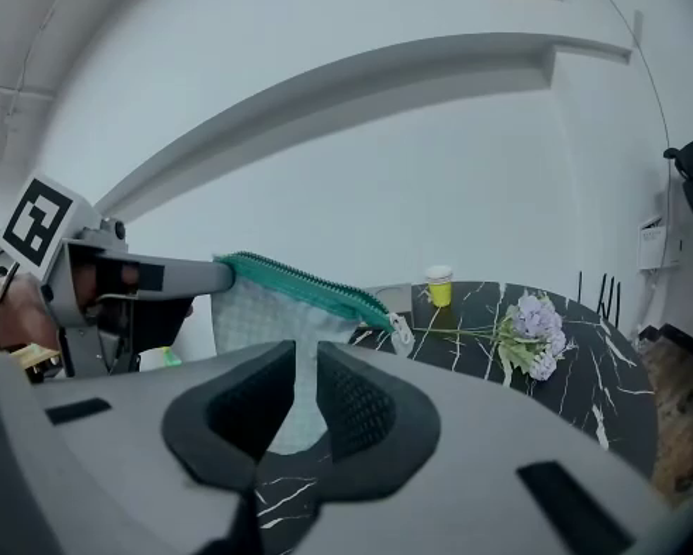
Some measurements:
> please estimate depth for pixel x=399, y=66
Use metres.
0.518 metres.
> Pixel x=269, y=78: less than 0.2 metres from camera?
No.
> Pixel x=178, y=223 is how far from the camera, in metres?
0.779 metres.
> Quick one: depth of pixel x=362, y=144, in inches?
25.2 inches.
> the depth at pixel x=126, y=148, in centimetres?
54.3 centimetres.
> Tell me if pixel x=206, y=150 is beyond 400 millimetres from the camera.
Yes.
